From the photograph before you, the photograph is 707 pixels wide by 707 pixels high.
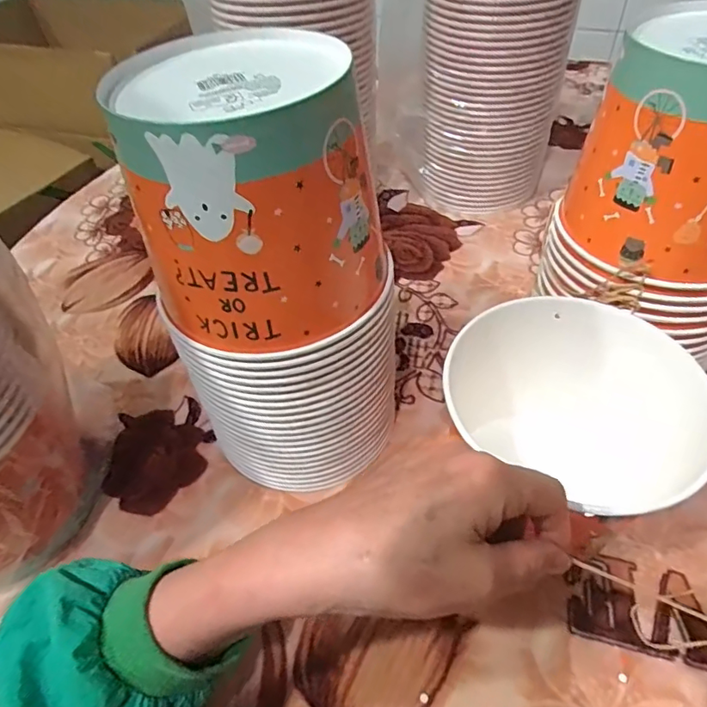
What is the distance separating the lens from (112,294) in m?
0.60

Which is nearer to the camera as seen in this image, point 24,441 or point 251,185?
point 251,185

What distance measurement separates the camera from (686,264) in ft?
1.14

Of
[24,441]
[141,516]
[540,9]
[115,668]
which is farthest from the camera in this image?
[540,9]

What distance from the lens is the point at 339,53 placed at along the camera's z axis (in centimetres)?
26.7

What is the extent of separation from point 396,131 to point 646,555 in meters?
0.57

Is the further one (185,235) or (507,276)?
(507,276)

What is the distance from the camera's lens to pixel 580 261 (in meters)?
0.39

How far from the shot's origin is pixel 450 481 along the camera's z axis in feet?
0.71

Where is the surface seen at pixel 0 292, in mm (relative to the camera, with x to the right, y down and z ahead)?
(-217, -37, 317)

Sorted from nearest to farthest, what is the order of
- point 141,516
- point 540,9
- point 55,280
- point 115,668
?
point 115,668
point 141,516
point 540,9
point 55,280

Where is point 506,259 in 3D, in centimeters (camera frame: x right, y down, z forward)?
(18.2, -11.3, 61.6)

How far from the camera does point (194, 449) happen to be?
1.511 ft

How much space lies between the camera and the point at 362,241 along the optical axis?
298 mm

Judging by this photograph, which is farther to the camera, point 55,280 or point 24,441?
point 55,280

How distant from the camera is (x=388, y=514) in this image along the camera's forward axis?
8.47 inches

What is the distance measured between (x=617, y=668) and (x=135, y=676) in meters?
0.29

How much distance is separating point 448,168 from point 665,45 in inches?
12.97

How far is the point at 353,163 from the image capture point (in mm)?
269

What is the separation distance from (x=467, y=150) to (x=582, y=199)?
0.879 feet

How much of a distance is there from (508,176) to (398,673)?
1.810 feet

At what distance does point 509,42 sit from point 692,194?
1.026ft

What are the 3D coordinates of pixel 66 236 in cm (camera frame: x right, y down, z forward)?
(-38.6, -15.7, 69.3)
